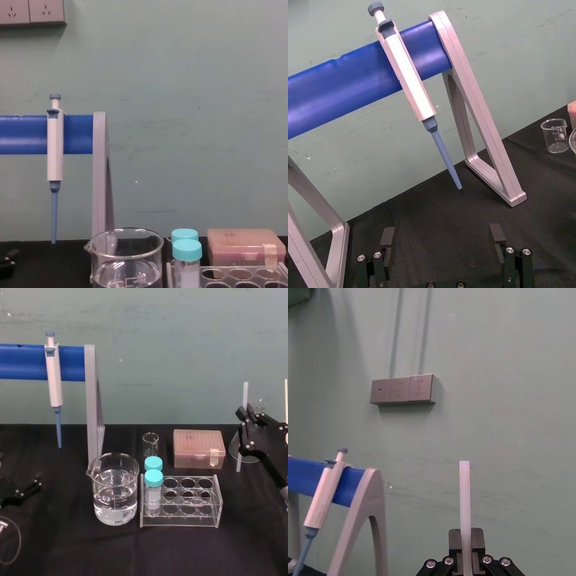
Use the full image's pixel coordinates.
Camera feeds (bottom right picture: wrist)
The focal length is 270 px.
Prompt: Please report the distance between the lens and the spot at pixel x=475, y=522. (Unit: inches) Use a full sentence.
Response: The depth of the spot at pixel x=475, y=522 is 28.8 in.

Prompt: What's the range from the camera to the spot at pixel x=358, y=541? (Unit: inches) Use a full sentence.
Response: The distance between the camera and the spot at pixel x=358, y=541 comes out to 37.6 in.

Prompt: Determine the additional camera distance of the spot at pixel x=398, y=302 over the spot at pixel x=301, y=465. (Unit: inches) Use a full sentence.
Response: From the viewpoint, the spot at pixel x=398, y=302 is farther than the spot at pixel x=301, y=465 by approximately 17.4 in.

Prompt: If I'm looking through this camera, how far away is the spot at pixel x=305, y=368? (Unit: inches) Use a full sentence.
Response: The z-distance from the camera to the spot at pixel x=305, y=368 is 51.2 in.

